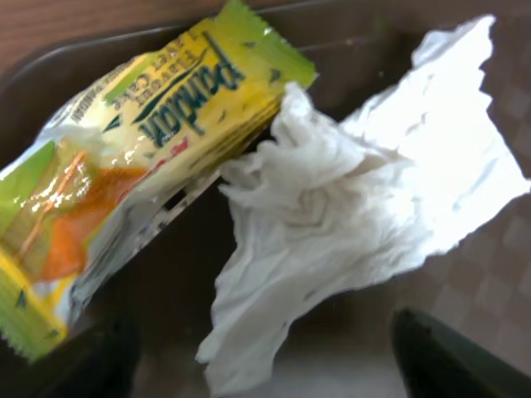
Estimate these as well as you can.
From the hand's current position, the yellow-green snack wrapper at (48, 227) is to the left.
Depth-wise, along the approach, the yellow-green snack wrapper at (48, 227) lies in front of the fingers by 0.023 metres.
